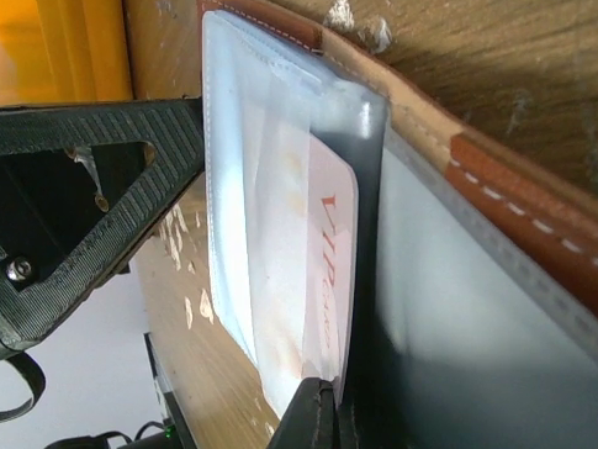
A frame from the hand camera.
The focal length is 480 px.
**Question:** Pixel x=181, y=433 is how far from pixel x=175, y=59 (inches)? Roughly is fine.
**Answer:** Approximately 16in.

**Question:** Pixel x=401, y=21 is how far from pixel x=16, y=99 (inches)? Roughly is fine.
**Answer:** Approximately 13in.

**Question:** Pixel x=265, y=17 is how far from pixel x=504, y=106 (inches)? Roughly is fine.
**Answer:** Approximately 2in.

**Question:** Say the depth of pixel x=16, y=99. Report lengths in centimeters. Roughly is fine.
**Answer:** Roughly 33cm.

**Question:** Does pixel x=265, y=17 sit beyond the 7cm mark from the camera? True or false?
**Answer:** True

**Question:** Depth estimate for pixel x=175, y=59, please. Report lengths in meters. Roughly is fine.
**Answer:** About 0.20m.

